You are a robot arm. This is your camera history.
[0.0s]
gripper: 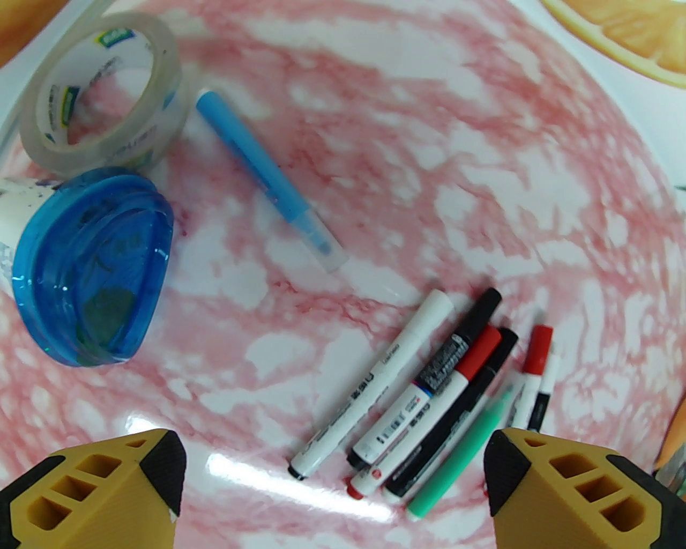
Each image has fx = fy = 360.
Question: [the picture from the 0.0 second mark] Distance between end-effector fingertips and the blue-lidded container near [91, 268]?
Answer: Looks like 111 mm.

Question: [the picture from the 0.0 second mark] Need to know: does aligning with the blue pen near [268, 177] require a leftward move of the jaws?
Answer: Yes

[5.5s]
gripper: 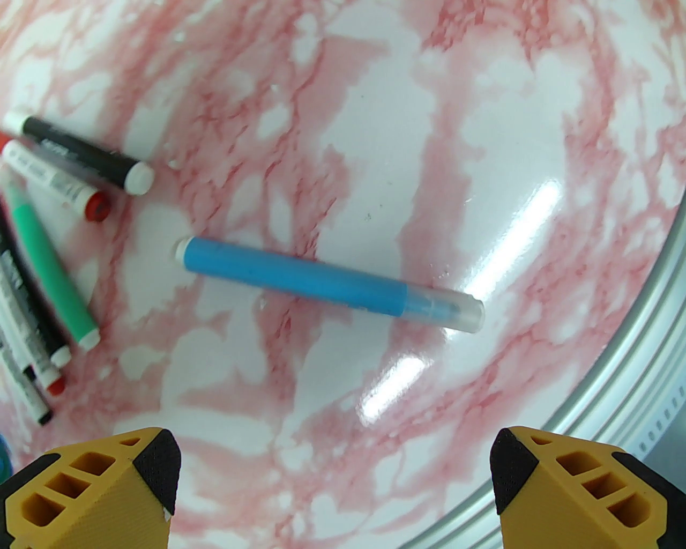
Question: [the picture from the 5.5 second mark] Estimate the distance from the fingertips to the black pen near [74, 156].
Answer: 168 mm.

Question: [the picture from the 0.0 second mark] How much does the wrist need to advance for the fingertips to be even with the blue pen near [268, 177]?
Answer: About 134 mm.

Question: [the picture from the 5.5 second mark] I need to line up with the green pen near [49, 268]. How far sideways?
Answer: Maybe 148 mm to the left.

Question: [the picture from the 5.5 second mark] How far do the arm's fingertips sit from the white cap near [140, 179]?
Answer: About 130 mm from the white cap near [140, 179].

